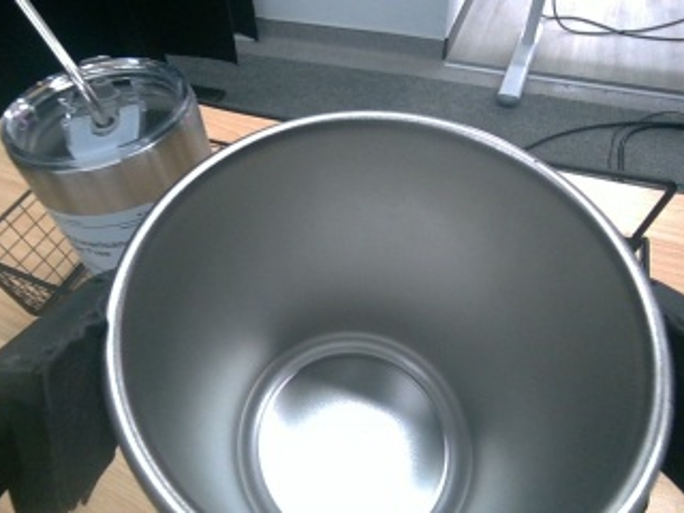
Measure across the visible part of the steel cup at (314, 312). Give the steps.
Actual size ≈ 8.2 cm
Opposite edges: (107, 312), (657, 312)
Size in the image = 657 - 107 = 550 px
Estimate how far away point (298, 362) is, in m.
0.114
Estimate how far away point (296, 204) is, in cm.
9.4
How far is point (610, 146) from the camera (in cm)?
135.0
